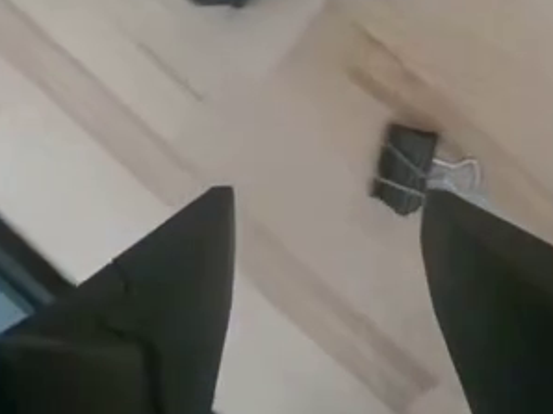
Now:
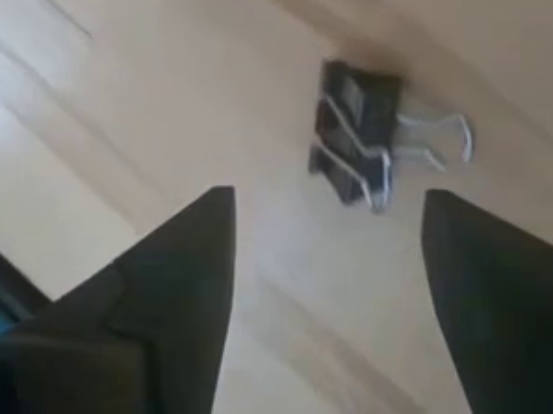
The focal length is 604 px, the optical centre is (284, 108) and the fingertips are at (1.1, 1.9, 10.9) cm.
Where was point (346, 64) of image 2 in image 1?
[399, 124]
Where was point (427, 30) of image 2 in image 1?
[456, 105]
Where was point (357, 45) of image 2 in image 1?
[407, 113]
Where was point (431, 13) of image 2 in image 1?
[459, 95]
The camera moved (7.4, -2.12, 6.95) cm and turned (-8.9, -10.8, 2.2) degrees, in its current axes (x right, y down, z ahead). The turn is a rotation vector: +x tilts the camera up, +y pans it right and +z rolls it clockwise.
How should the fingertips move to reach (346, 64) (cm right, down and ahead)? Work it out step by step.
In image 1: (399, 124)
Lens distortion: small
Corrected for the turn = (399, 124) rotated by (8.9, 10.8, -2.2) degrees = (523, 21)
Parallax in x = 523 - 346 = 177 px
Pixels from centre = 523 - 284 = 239 px
Depth = (focal length * move right - pixels from centre * move ahead) / parallax = (604 * 7.4 - 239 * 6.95) / 177 = (4469.6 - 1661.05) / 177 = 2808.55 / 177 = 15.9 cm
Right of the camera = (x - centre x) * depth / focal length = (346 - 284) * 15.9 / 604 = 1.6 cm
Down from the camera = (y - centre y) * depth / focal length = (64 - 108) * 15.9 / 604 = -1.2 cm
From the fingertips = (right, down, depth) - fingertips = (1.6, -1.2, 15.9) - (1.1, 1.9, 10.9) = (0.5, -3.1, 5.0) cm
Between the fingers? no
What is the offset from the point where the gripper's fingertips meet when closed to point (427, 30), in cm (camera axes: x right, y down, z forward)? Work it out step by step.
In image 1: (456, 105)
Lens distortion: small
Corrected for the turn = (456, 105) rotated by (8.9, 10.8, -2.2) degrees = (589, -3)
Parallax in x = 589 - 427 = 162 px
Pixels from centre = 589 - 284 = 305 px
Depth = (focal length * move right - pixels from centre * move ahead) / parallax = (604 * 7.4 - 305 * 6.95) / 162 = (4469.6 - 2119.75) / 162 = 2349.85 / 162 = 14.5 cm
Right of the camera = (x - centre x) * depth / focal length = (427 - 284) * 14.5 / 604 = 3.4 cm
Down from the camera = (y - centre y) * depth / focal length = (30 - 108) * 14.5 / 604 = -1.9 cm
From the fingertips = (right, down, depth) - fingertips = (3.4, -1.9, 14.5) - (1.1, 1.9, 10.9) = (2.3, -3.8, 3.6) cm
Between the fingers? no
